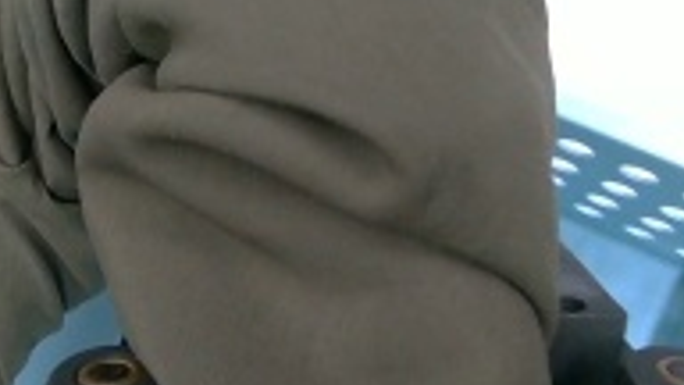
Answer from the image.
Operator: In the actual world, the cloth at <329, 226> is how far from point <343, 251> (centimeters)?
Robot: 0.3 cm
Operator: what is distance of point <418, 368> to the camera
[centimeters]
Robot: 7.0 cm
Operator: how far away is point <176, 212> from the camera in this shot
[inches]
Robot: 3.0 in
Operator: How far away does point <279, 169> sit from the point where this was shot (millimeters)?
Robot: 72 mm
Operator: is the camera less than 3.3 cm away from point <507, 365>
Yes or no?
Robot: No
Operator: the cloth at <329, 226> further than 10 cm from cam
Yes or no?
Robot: No
